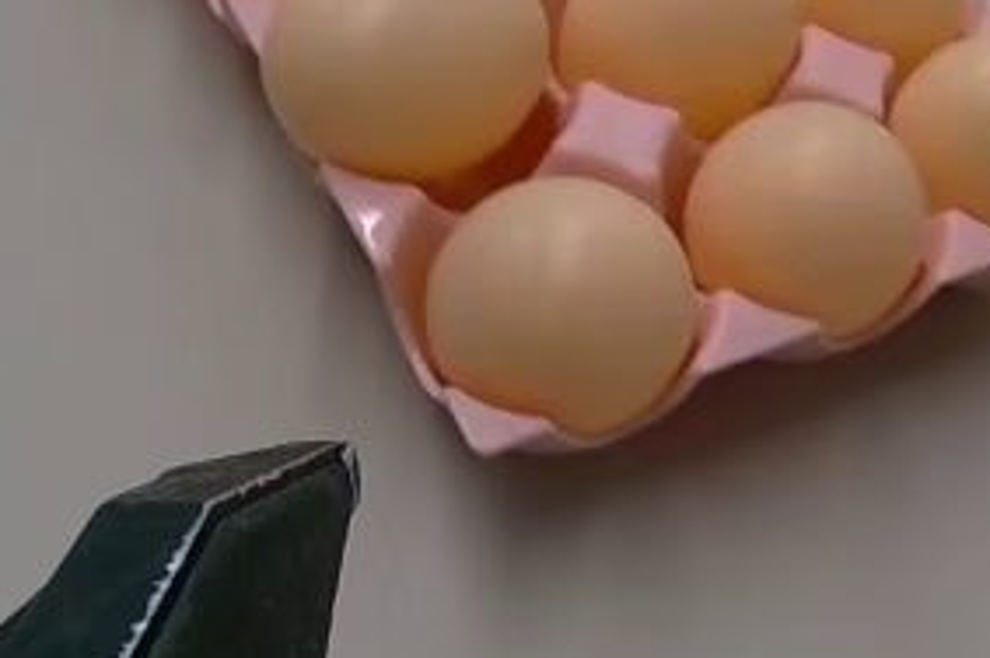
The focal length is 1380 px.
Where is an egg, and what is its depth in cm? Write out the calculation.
Position in the image: (561, 306)
Edges: (438, 256), (689, 344)
Apparent size = sqrt((689 - 438)^2 + (344 - 256)^2) = 266 px
Physical size ≈ 4.0 cm
Distance = focal length * physical size / apparent size = 1380 * 4.0 / 266 = 20.8 cm
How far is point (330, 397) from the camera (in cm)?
22.8
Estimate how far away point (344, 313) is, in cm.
24.1
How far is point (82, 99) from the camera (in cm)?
26.8
